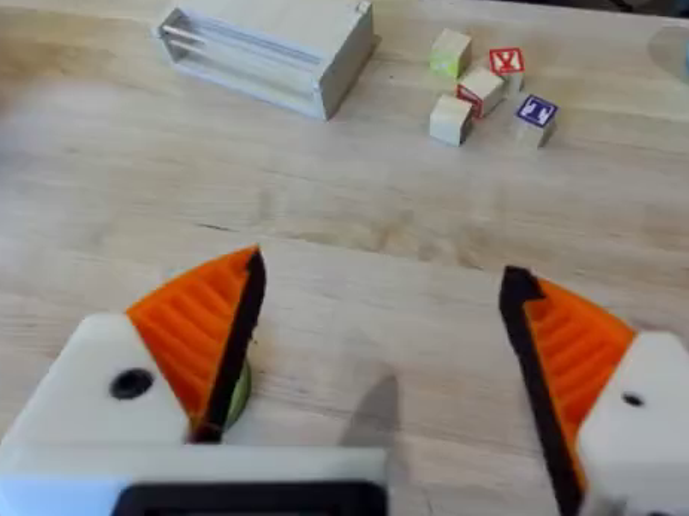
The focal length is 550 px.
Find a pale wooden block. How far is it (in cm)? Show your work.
Position in the image: (451, 115)
Opposite edges: (443, 141), (457, 99)
Apparent size = √((457 − 443)² + (141 − 99)²) = 44 px
Physical size ≈ 3.9 cm
Depth = focal length × physical size / apparent size = 550 × 3.9 / 44 = 48.8 cm
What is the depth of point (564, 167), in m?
0.49
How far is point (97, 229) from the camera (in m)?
0.49
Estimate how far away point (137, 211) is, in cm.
49.2
